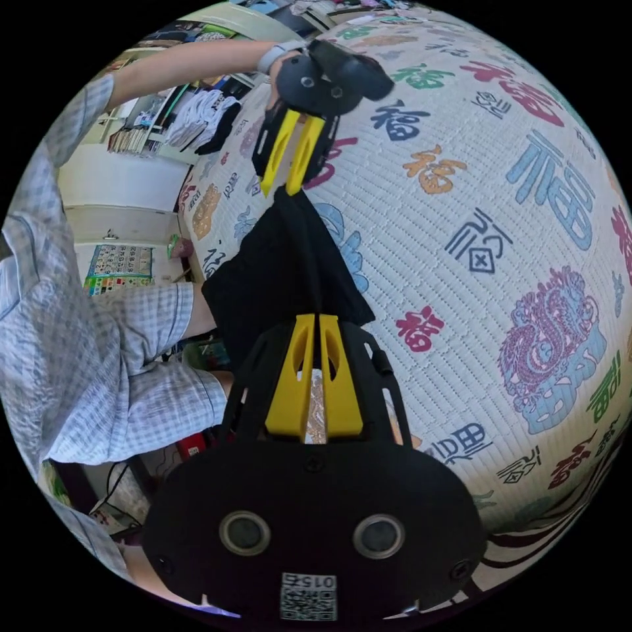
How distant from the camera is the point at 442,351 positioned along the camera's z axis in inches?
6.25

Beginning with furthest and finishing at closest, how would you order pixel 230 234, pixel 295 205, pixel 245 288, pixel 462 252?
pixel 230 234 → pixel 245 288 → pixel 295 205 → pixel 462 252

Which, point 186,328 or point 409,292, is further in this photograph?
point 186,328

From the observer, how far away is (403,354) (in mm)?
183

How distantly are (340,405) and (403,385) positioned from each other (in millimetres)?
152

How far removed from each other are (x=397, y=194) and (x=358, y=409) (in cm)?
20.9

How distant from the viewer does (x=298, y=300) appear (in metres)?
0.236

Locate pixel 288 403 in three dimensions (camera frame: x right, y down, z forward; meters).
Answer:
(-0.011, 0.032, 0.067)

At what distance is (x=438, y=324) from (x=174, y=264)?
7.063 ft

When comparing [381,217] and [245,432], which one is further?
[381,217]

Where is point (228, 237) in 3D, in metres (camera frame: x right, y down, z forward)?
(-0.196, -0.183, 0.357)

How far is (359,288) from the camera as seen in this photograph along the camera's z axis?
0.204 m

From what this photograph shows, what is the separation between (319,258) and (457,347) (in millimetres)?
180

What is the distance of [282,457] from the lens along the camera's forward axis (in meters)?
0.045

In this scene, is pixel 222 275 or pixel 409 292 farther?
pixel 222 275

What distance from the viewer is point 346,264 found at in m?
0.209

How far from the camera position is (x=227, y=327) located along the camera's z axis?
314 mm

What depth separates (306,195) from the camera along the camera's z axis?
222 millimetres

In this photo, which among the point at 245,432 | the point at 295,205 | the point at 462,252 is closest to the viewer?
the point at 245,432

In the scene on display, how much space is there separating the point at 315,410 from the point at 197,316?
35.7 centimetres

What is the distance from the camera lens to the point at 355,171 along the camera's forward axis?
18.4cm

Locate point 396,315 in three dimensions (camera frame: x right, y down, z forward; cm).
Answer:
(8.4, -0.6, 18.4)

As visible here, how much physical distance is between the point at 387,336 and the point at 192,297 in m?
0.427
